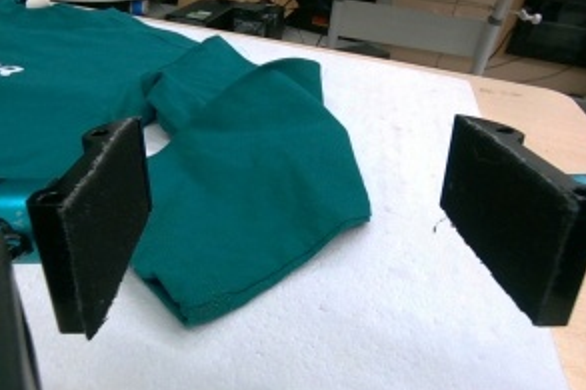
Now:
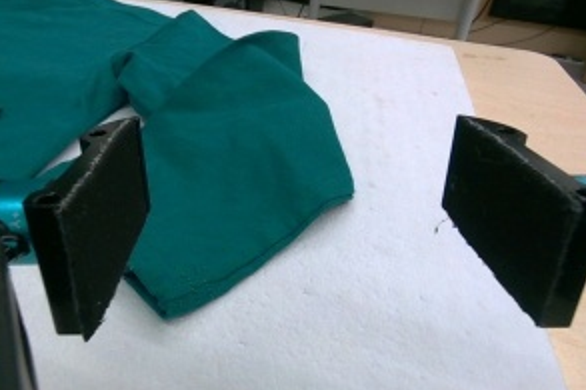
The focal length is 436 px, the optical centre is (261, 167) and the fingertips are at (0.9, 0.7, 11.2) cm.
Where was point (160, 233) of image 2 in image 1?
[183, 244]
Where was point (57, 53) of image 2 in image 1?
[89, 70]
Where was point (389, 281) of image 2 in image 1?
[403, 302]
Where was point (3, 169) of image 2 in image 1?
[35, 176]
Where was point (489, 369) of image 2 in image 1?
out of view
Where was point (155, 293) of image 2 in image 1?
[177, 299]
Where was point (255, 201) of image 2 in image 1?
[274, 218]
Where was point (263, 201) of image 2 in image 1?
[282, 218]
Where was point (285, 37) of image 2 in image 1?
[307, 64]
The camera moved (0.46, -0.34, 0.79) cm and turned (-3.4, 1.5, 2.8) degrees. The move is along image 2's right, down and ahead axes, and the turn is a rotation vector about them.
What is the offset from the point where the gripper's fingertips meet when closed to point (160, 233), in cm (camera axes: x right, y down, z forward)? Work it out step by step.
Match in image 1: (183, 244)
Lens distortion: small
With the camera's turn undone = (183, 244) rotated by (3.4, -1.5, -2.8) degrees = (175, 222)
Disparity in x = 175 - 160 = 15 px
Pixels from centre = 175 - 261 = -86 px
Depth = (focal length * move right - pixels from centre * move ahead) / disparity = (436 * 0.46 - (-86) * 0.79) / 15 = (200.56 - (-67.94)) / 15 = 268.5 / 15 = 17.9 cm
Right of the camera = (x - centre x) * depth / focal length = (160 - 261) * 17.9 / 436 = -4.1 cm
Down from the camera = (y - centre y) * depth / focal length = (233 - 167) * 17.9 / 436 = 2.7 cm
Offset = (right, down, depth) - fingertips = (-4.1, 2.7, 17.9) - (0.9, 0.7, 11.2) = (-5.0, 2.0, 6.7) cm
Between the fingers? no
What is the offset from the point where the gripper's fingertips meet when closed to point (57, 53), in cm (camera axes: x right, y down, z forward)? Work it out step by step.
Match in image 1: (89, 70)
Lens distortion: small, but there's too little parallax to triangulate reliably
Depth ≈ 30.7 cm
Right of the camera ≈ -14.5 cm
Down from the camera ≈ -8.1 cm
Offset = (right, down, depth) - fingertips = (-14.5, -8.1, 30.7) - (0.9, 0.7, 11.2) = (-15.4, -8.8, 19.5) cm
Between the fingers? no
